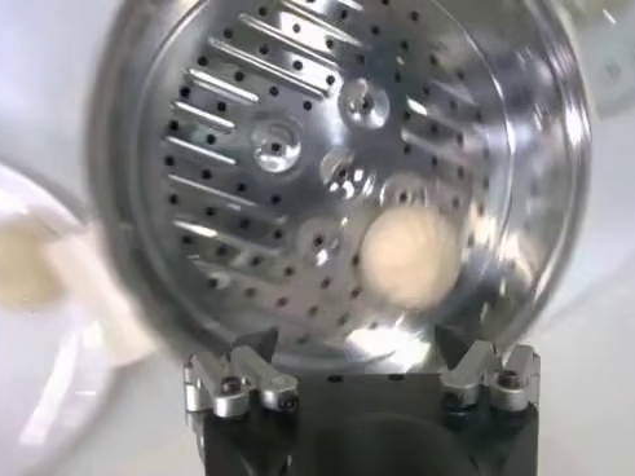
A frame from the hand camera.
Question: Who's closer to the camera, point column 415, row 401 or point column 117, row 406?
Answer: point column 415, row 401

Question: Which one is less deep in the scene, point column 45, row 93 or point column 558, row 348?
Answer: point column 45, row 93

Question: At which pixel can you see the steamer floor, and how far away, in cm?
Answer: column 267, row 194, 31 cm

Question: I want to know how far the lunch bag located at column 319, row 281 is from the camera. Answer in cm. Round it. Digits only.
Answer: lunch bag not visible

